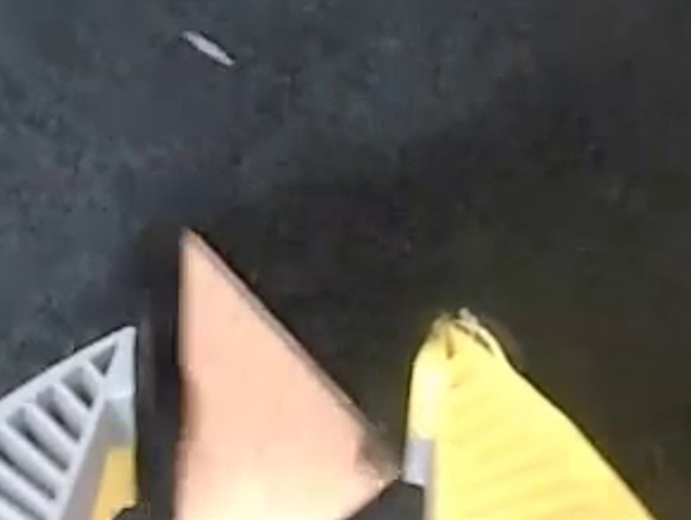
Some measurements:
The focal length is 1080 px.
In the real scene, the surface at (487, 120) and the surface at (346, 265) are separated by 22 millimetres, point to point.
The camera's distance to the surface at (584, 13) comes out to 114 millimetres.
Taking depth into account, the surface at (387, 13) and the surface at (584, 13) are 20 millimetres apart.
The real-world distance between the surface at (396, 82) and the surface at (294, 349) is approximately 31 millimetres.
